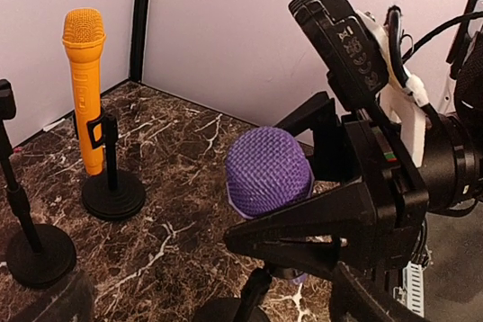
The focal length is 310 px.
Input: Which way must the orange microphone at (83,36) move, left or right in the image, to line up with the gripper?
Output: right
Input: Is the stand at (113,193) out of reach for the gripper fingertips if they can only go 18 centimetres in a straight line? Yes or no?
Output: yes
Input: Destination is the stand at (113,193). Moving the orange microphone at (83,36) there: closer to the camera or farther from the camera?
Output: farther
